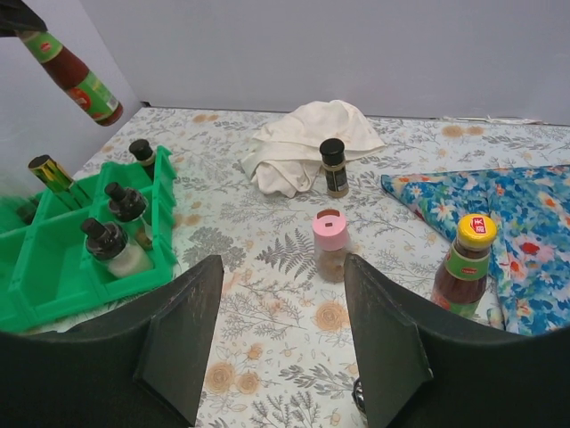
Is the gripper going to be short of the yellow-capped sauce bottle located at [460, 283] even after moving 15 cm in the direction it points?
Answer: No
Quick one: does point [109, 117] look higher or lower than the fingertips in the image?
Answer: Higher
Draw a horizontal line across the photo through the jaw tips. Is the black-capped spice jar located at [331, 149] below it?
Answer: No
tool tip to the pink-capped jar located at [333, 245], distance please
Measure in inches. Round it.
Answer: 13 in
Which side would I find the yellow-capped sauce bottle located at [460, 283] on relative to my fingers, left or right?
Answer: Right
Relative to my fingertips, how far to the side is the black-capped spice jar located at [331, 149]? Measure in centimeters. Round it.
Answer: Right: 7 cm
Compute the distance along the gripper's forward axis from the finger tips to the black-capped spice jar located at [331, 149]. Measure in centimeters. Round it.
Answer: 37 cm
